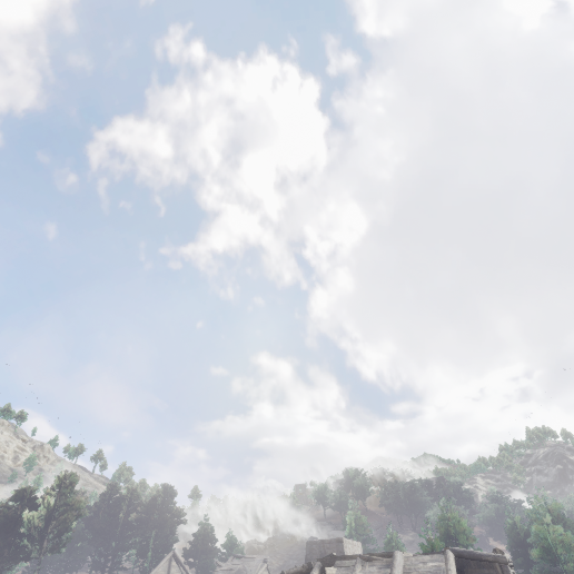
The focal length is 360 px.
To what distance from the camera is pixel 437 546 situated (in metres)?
24.4

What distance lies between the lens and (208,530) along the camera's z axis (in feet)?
222

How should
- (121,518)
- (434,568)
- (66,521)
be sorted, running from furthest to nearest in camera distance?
(121,518) → (66,521) → (434,568)

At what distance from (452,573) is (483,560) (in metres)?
2.20

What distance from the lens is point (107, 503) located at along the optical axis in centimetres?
6511

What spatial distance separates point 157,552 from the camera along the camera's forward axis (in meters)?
54.0

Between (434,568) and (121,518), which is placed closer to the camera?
(434,568)

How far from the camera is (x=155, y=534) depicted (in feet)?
187

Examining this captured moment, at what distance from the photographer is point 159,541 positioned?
56883mm

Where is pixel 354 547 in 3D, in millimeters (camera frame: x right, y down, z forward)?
(6919, 28188, 37747)

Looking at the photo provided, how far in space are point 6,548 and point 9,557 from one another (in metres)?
0.95

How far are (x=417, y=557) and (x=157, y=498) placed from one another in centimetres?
5527

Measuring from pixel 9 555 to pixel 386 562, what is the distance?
3924 cm

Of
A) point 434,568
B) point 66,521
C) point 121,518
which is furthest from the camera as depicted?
point 121,518

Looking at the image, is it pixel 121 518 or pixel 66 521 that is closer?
pixel 66 521

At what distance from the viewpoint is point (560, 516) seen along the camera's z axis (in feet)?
123

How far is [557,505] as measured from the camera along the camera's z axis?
3819 centimetres

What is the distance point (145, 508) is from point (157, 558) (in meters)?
7.64

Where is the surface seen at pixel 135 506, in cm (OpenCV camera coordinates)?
(-2573, 3742, 5744)

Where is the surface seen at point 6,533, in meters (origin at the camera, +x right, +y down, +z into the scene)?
(-30.27, 26.80, 35.92)

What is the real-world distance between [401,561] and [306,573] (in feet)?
19.5

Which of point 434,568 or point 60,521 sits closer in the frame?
point 434,568

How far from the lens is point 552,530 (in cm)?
2952
